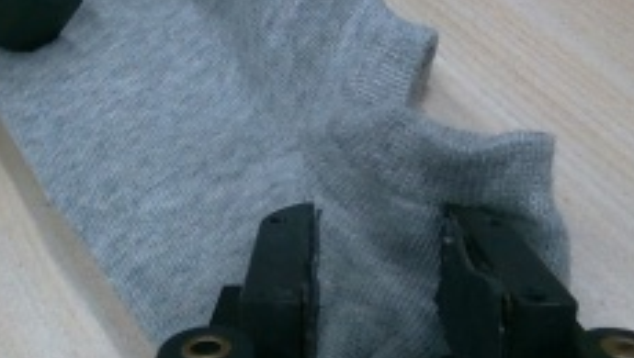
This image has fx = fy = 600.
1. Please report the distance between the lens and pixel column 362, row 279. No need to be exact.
0.09 meters from the camera.
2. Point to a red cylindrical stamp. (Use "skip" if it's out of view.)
skip
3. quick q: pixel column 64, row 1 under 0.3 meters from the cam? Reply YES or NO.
YES
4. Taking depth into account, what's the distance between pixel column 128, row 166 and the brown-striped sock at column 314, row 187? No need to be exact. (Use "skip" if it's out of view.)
skip
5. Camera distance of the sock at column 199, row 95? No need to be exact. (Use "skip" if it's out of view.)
It's 0.13 meters away.
